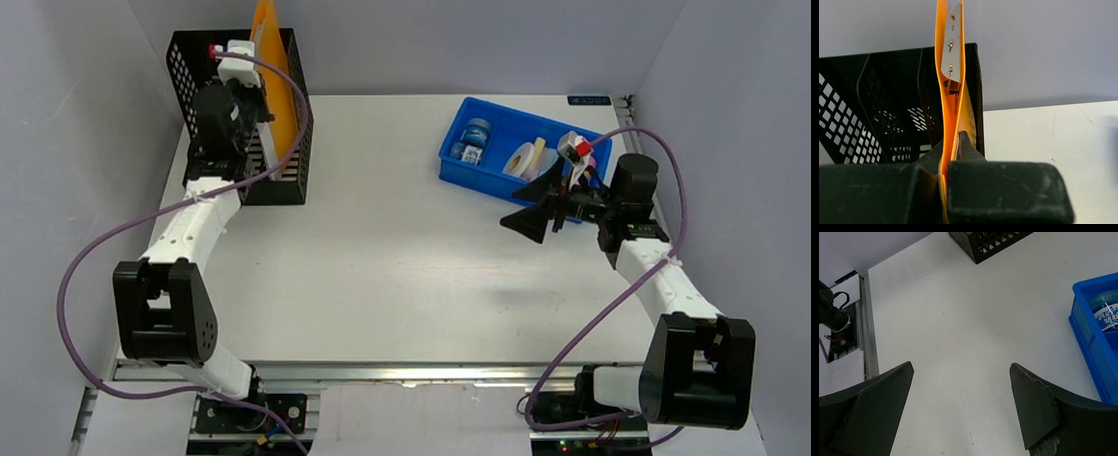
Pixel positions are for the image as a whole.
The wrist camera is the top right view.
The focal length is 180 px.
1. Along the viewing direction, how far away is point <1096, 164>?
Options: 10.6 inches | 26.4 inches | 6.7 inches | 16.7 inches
16.7 inches
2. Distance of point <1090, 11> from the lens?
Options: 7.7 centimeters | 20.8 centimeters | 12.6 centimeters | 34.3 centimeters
34.3 centimeters
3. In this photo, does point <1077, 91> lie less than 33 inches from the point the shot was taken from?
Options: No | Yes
Yes
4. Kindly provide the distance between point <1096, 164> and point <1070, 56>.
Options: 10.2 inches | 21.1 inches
10.2 inches
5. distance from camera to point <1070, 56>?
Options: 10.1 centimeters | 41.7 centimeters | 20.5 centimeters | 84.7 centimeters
41.7 centimeters
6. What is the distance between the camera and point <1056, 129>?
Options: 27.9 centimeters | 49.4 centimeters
49.4 centimeters
